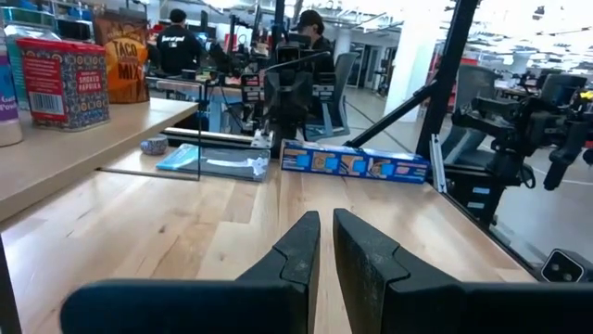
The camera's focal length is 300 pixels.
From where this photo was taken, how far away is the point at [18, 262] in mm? 320
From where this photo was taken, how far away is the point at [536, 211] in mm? 2615
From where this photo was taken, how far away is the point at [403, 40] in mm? 4241
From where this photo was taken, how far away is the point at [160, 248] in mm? 373
